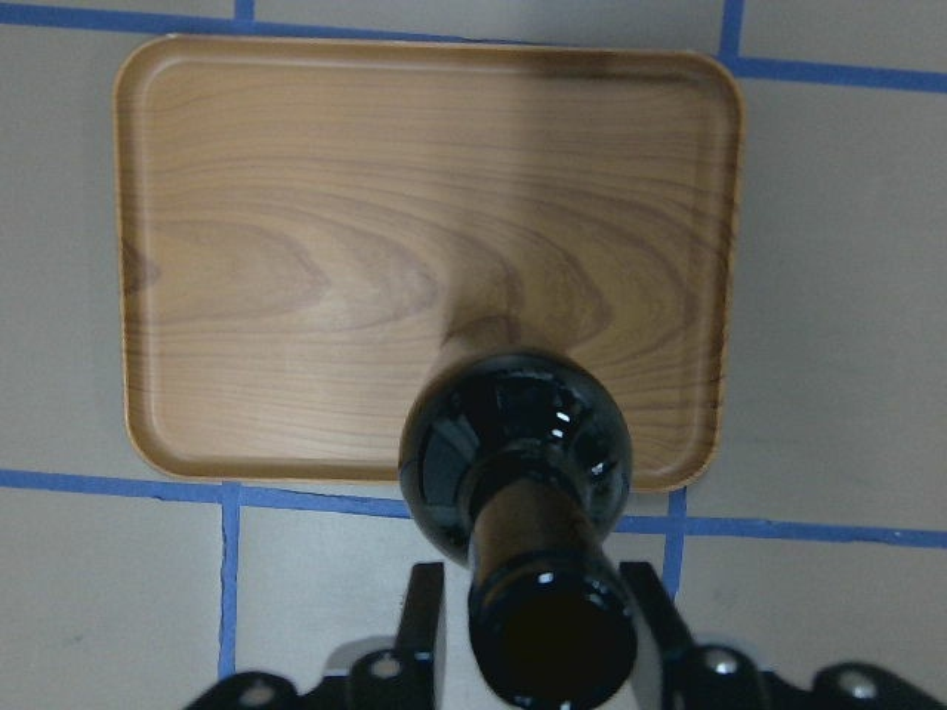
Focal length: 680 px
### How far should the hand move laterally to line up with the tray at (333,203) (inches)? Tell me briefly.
3.4 in to the left, roughly.

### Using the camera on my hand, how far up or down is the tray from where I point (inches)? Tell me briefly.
4.5 in up.

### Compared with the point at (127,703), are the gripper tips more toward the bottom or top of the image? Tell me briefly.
The gripper tips are closer to the top edge than the point at (127,703).

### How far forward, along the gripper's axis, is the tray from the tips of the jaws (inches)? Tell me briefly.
Roughly 8.0 in.

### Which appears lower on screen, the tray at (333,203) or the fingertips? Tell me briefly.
In the photo, the fingertips appear lower than the tray at (333,203).

